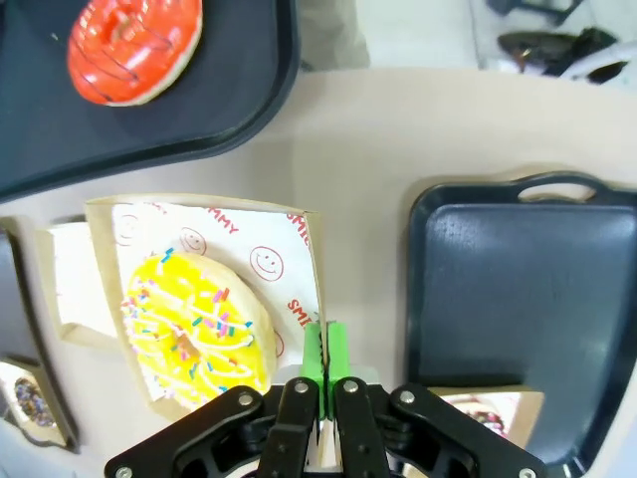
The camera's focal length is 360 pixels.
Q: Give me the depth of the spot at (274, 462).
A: 70 millimetres or so.
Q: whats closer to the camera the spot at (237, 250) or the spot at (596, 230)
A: I'd say the spot at (237, 250).
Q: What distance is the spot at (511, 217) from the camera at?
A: The spot at (511, 217) sits about 292 millimetres away.
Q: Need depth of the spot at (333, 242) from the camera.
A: About 317 millimetres from the camera.
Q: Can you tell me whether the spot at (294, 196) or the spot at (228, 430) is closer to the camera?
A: It looks like the spot at (228, 430) is nearer.
